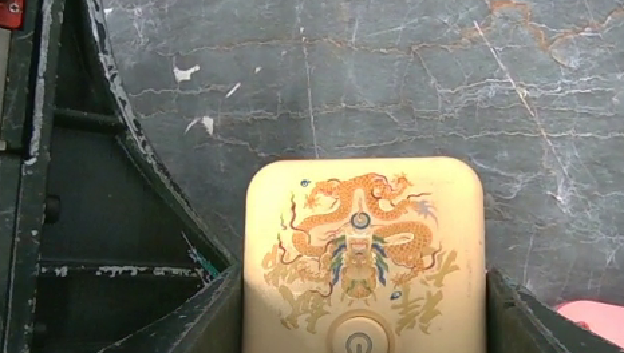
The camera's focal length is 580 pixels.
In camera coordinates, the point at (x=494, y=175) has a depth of 219 millimetres.
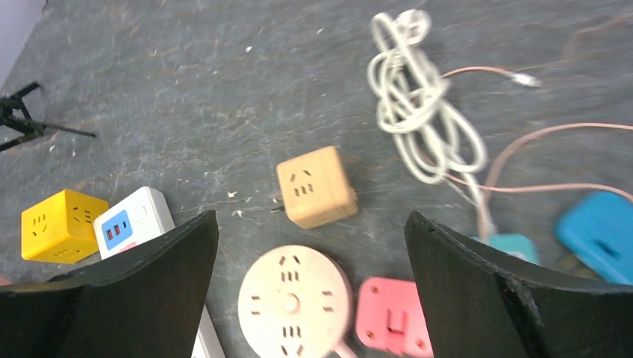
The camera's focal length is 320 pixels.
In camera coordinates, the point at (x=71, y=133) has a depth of 466 millimetres.
